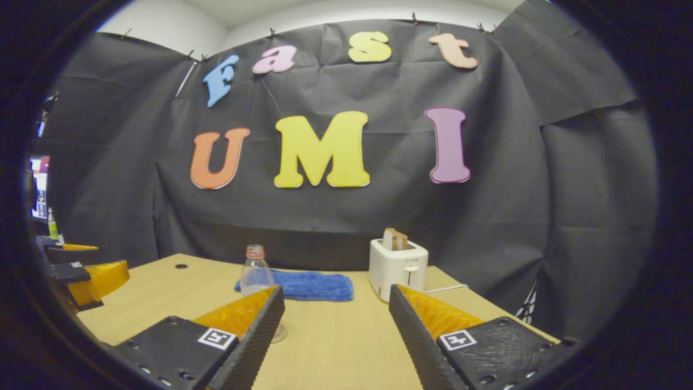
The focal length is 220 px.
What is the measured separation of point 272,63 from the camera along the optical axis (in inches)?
36.12

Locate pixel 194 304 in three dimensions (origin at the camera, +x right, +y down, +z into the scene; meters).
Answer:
(-0.404, 0.337, 0.390)

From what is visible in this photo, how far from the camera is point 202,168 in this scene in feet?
2.969

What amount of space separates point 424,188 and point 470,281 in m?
0.443

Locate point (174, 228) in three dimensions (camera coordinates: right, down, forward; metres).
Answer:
(-0.994, 0.222, 0.924)

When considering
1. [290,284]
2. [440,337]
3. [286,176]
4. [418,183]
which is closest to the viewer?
[440,337]

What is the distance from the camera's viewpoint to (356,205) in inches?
30.14

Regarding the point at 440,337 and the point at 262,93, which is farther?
the point at 262,93

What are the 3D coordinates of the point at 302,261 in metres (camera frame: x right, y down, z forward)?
(-0.174, 0.304, 0.810)

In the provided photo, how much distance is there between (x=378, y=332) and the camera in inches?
14.62

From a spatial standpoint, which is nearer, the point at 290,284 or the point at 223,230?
the point at 290,284

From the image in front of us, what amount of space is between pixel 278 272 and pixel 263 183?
16.12 inches

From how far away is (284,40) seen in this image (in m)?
0.926

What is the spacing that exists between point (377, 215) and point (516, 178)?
546mm

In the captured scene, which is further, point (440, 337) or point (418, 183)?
point (418, 183)

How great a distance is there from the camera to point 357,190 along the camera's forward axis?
2.517ft

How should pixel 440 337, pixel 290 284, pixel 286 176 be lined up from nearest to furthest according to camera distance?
pixel 440 337 < pixel 290 284 < pixel 286 176

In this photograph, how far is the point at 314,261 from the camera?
805 millimetres

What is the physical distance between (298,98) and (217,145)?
48.8cm

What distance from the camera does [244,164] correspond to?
0.867 meters

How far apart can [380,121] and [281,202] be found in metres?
0.526

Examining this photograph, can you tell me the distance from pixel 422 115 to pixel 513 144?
1.254ft

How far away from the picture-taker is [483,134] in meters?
0.644
